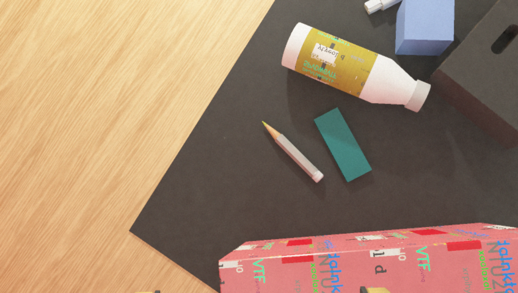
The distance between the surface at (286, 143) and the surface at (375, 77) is 0.112 meters.
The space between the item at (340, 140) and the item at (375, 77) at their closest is 0.019 meters.
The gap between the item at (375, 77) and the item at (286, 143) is 0.063 meters.
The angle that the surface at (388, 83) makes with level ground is 25°.
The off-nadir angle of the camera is 9°.
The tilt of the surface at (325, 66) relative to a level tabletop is 34°.
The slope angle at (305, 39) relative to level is 7°.
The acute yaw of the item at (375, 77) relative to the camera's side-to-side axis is 25°.
